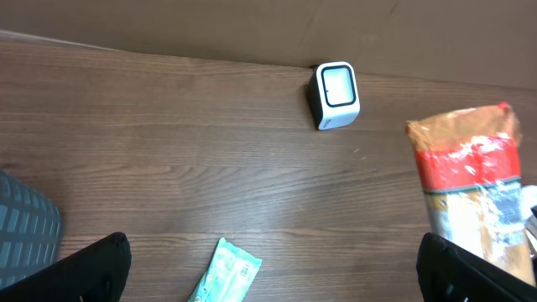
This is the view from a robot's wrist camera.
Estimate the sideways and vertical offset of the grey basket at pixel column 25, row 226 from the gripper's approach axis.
left by 300 mm; down by 156 mm
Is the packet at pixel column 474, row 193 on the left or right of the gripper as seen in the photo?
right
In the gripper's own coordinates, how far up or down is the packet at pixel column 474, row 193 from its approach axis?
down by 74 mm
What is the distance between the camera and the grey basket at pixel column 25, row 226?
331 mm
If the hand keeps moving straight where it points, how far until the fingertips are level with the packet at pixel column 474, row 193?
140 mm
